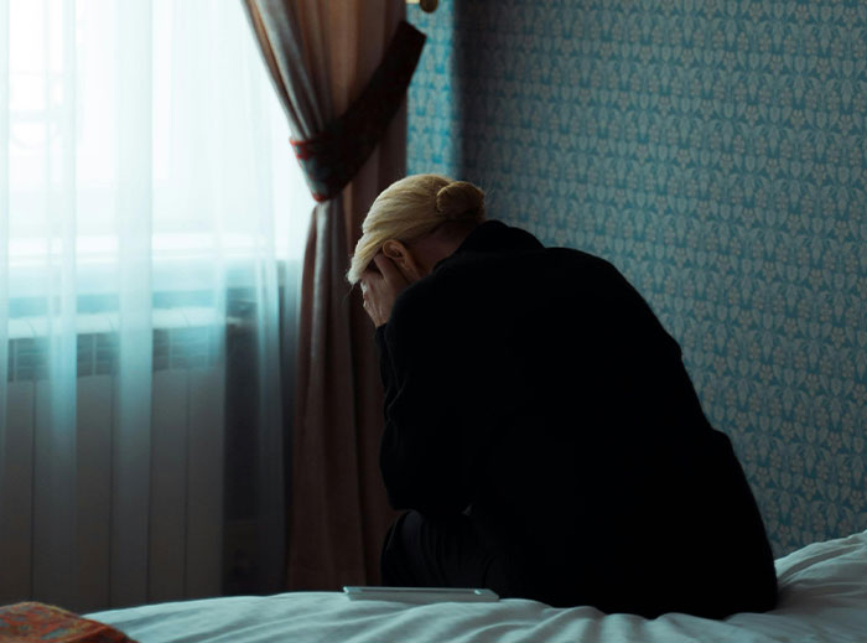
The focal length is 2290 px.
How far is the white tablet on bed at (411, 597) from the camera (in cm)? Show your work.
Opposite edges: (343, 594), (498, 597)
True size ≈ 19.9 cm
Size in the image = √((498 − 343)² + (597 − 594)²) = 155 px
Depth = focal length × true size / size in the image = 2290 × 19.9 / 155 = 294.0 cm
